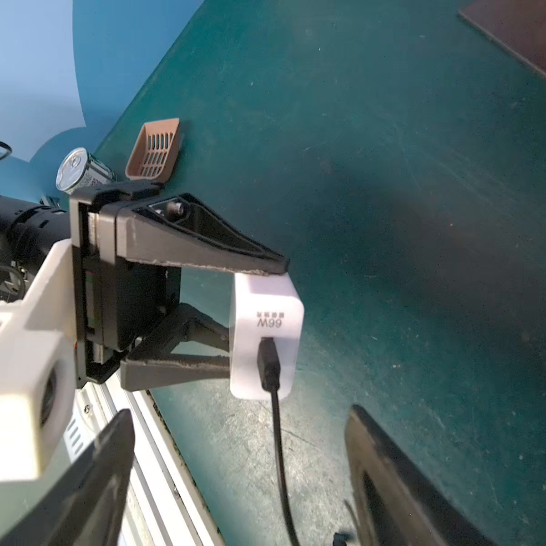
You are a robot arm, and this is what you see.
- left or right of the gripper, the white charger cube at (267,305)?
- Confirmed: right.
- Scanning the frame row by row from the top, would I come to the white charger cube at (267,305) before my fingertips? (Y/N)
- Y.
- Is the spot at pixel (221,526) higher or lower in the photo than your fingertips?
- The spot at pixel (221,526) is lower in the photo.
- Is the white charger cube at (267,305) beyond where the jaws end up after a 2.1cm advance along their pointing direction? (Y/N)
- Y
